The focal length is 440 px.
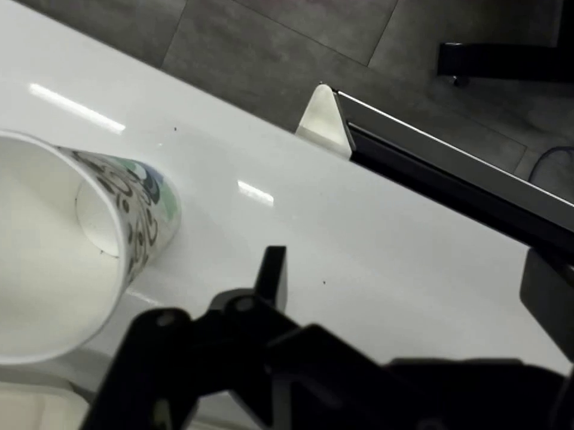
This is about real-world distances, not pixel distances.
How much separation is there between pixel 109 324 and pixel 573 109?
116.9 centimetres

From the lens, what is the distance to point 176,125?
0.27m

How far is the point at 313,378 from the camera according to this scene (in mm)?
83

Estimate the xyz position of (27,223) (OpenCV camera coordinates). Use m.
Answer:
(-0.126, 0.004, 0.224)

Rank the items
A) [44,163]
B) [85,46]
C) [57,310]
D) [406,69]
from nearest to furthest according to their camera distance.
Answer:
[57,310]
[44,163]
[85,46]
[406,69]

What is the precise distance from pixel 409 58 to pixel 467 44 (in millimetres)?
139

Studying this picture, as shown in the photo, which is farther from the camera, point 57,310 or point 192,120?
point 192,120

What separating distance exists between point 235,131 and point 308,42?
0.88m

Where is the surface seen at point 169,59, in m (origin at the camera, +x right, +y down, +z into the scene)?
(-0.282, -0.377, 1.090)

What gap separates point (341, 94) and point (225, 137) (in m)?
0.09

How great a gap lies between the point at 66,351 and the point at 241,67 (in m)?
1.00

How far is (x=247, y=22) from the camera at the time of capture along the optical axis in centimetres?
106.5

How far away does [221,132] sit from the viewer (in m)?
0.27

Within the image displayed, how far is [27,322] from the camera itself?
0.18 metres

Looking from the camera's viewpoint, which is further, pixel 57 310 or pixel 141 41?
pixel 141 41

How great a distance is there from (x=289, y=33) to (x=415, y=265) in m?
0.92

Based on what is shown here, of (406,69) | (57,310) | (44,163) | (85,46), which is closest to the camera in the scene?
(57,310)

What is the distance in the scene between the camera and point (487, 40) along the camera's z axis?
102.6cm

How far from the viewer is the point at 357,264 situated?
0.899 ft

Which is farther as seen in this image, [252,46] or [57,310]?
[252,46]

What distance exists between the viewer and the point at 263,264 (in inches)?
5.58

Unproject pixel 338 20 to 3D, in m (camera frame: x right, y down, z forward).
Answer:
(0.125, -0.468, 1.048)

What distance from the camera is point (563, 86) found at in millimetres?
1039
